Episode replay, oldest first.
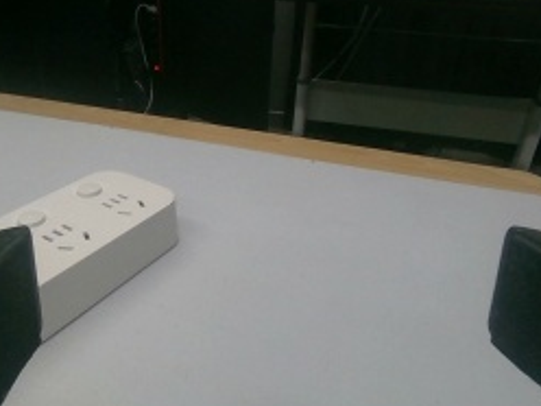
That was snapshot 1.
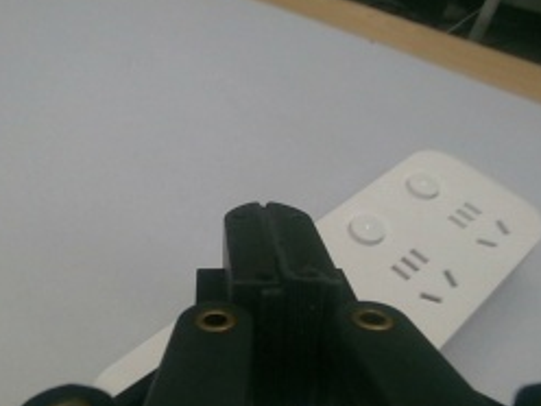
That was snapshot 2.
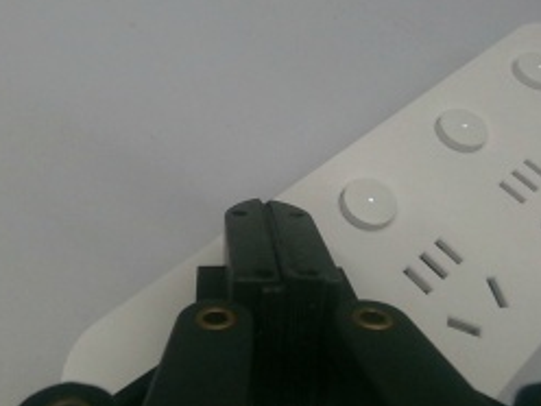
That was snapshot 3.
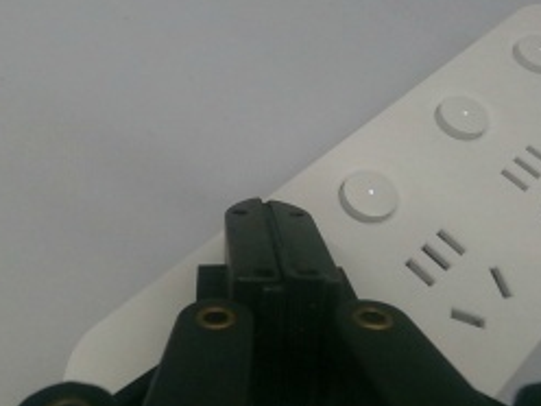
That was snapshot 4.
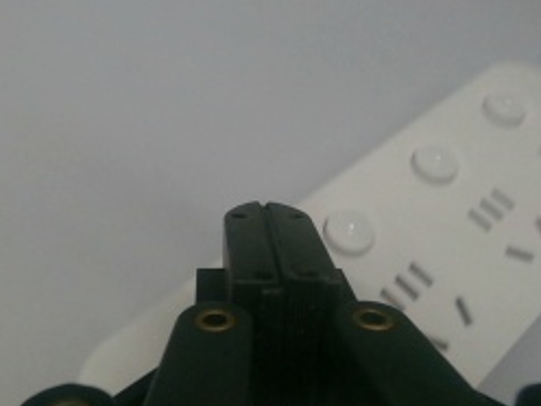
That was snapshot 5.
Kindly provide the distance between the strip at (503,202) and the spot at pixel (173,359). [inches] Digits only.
5.3
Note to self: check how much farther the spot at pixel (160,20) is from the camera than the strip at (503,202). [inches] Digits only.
3.1
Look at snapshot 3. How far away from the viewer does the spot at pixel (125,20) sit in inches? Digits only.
8.1
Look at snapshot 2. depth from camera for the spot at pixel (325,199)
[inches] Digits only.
10.4
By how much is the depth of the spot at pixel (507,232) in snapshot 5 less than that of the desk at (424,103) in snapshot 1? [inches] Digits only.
65.8
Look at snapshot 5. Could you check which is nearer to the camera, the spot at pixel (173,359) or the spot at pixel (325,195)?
spot at pixel (173,359)
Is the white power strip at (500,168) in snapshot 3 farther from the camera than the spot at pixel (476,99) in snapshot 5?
No.
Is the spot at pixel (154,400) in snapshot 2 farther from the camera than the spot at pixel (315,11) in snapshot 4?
No.
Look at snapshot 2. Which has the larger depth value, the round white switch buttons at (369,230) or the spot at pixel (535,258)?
spot at pixel (535,258)
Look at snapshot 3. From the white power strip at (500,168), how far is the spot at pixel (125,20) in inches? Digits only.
6.3
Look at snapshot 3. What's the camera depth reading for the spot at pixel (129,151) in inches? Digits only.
6.6
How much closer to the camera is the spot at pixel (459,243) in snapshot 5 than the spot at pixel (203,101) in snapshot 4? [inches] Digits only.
1.2
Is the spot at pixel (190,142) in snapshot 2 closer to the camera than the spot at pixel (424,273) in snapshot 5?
No.
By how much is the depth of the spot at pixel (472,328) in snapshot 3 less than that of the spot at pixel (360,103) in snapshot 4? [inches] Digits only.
2.8
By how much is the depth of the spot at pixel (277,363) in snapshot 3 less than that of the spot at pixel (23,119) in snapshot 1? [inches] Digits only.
15.4
